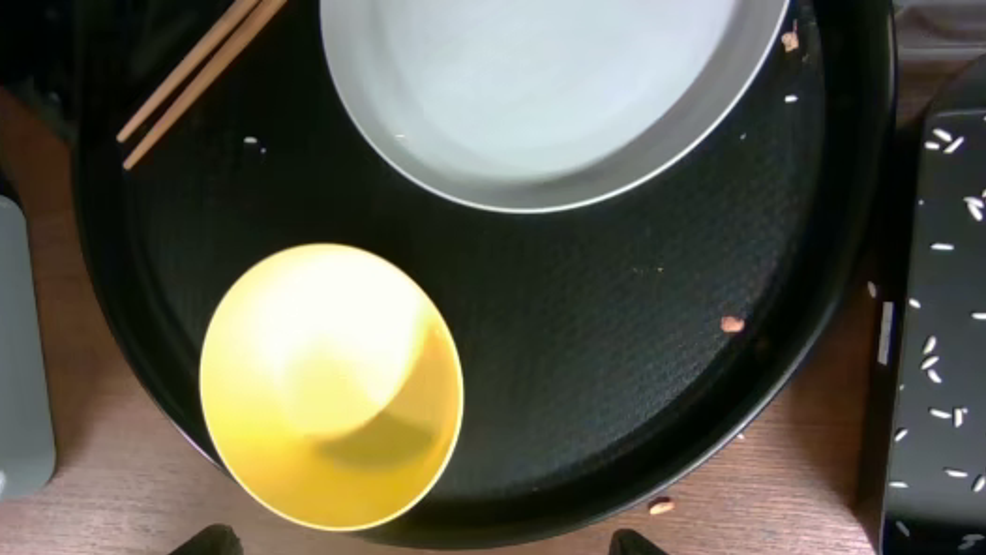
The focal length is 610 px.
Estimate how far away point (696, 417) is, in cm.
25.7
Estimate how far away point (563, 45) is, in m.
0.260
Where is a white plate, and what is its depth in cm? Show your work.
Pixel: (529, 102)
Edges: (345, 105), (732, 105)
Apparent span = 732 - 345 = 387 px
Real span: about 16.3 cm
Depth = focal length * real span / apparent span = 610 * 16.3 / 387 = 25.7 cm
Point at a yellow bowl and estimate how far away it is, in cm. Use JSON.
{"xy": [330, 368], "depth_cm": 28.6}
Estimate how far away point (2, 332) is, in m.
0.337
